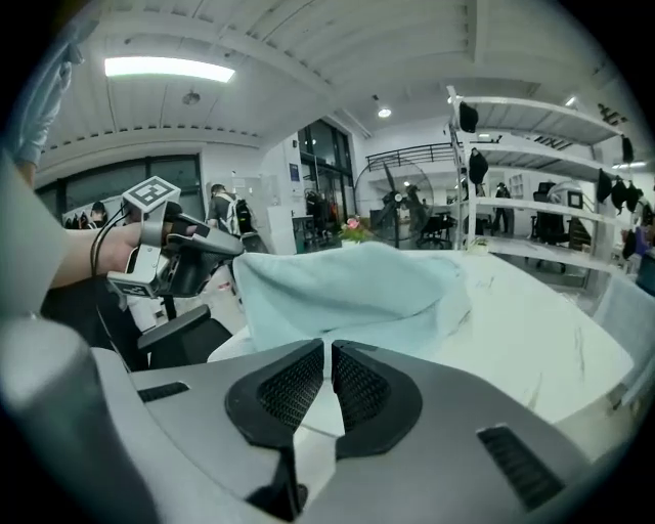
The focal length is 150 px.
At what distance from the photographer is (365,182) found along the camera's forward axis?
1.300 m

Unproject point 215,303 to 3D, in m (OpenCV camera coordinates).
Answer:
(-1.706, 0.584, 2.001)

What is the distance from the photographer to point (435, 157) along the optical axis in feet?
15.528

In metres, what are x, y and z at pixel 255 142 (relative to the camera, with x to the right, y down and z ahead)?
(-1.505, -2.521, 2.525)

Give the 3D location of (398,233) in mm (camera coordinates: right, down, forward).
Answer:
(687, -303, 1421)

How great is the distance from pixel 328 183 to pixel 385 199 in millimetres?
4337

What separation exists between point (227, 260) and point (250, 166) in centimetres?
340.3

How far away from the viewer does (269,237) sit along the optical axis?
107.99 inches

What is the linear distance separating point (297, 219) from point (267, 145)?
1739 mm

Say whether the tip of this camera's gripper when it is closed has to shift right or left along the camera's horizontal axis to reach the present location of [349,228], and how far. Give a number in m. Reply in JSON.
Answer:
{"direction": "right", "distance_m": 0.101}

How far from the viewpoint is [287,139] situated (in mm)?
3175

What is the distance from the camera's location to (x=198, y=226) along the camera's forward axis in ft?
0.557

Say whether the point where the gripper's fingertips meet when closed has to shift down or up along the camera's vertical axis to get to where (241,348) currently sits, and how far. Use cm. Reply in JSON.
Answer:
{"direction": "down", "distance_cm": 7.7}

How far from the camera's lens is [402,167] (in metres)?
1.196

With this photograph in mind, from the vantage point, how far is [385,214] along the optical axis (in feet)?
4.342

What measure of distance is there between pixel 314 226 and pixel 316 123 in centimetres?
388.5

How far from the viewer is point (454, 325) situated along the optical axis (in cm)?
19.6

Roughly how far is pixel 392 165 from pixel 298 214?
2.855m

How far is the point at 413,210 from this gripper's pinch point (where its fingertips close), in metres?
1.565

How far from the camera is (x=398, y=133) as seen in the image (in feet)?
16.513

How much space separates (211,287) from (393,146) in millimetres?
7926

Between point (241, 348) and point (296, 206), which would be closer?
point (241, 348)

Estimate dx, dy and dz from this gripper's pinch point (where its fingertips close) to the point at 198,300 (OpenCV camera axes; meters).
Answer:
(-1.933, 0.477, 1.766)

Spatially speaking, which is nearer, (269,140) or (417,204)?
(417,204)

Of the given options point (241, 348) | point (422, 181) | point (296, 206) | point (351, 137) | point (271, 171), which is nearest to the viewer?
point (241, 348)

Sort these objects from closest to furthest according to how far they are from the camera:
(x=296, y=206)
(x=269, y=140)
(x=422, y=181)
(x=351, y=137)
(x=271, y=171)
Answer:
(x=422, y=181)
(x=269, y=140)
(x=271, y=171)
(x=296, y=206)
(x=351, y=137)

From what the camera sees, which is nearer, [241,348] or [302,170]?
[241,348]
